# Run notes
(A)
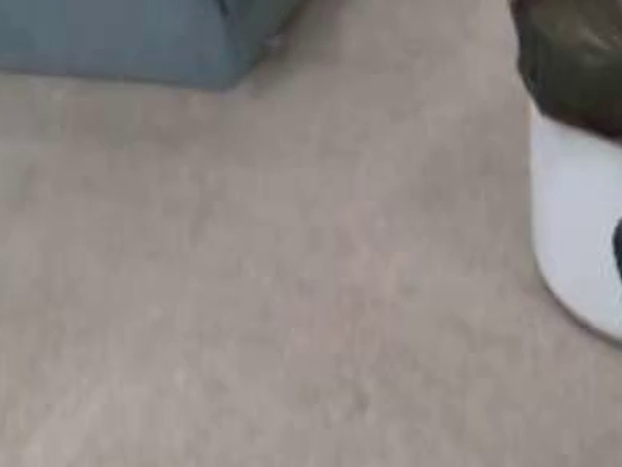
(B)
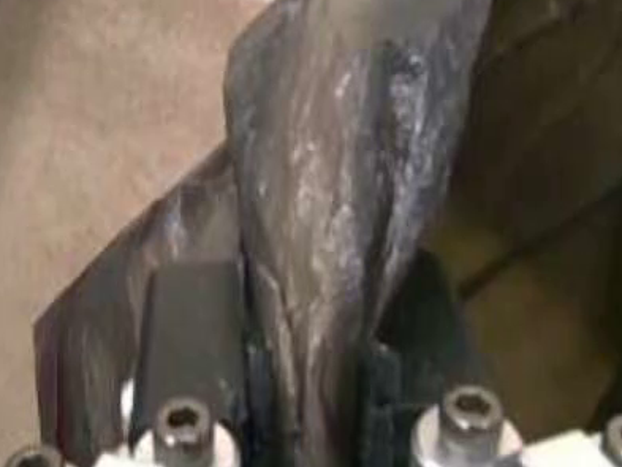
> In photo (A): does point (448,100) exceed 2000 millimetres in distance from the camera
Nope.
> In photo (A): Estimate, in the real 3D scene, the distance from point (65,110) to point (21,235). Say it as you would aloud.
Two hundred fifty-seven millimetres.
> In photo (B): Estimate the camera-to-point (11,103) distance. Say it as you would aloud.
Seven hundred twenty-six millimetres.
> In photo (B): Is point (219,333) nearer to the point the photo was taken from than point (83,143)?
Yep.
